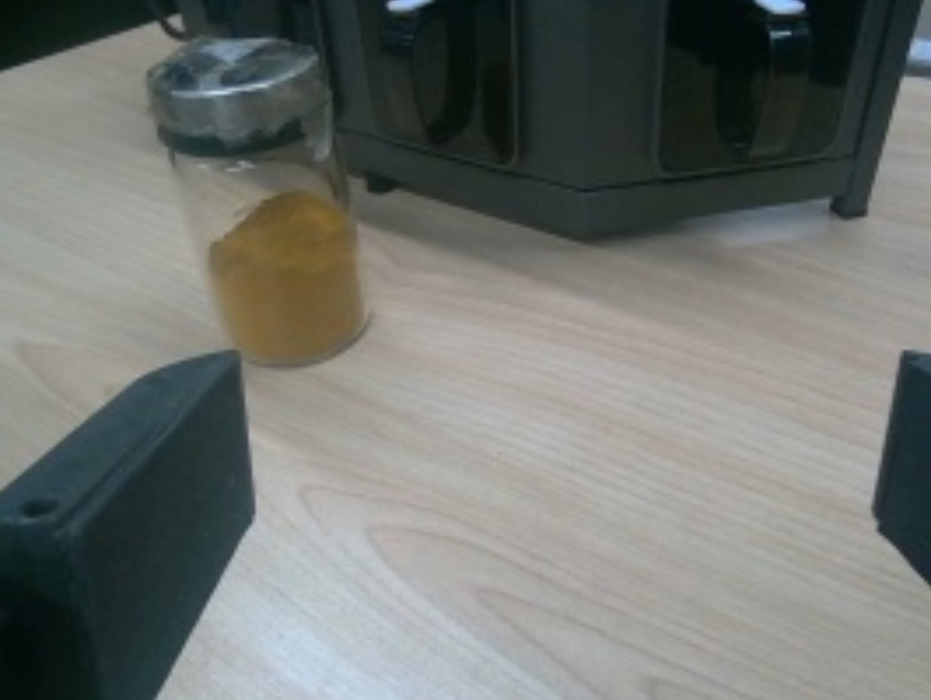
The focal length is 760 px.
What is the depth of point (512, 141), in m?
0.328
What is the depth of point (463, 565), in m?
0.218
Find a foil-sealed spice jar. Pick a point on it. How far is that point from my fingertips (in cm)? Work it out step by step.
Where the fingertips would meet: at (555, 395), depth ≈ 11.2 cm
Foil-sealed spice jar: at (243, 99), depth ≈ 23.0 cm
Forward = object depth - fingertip depth = 23.0 - 11.2 = 11.8 cm
Right of the fingertips ≈ -8.5 cm
Down from the fingertips ≈ -8.1 cm
Total distance = √(forward² + right² + down²) = √(11.8² + (-8.5)² + (-8.1)²) = 16.6 cm
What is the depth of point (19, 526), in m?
0.061
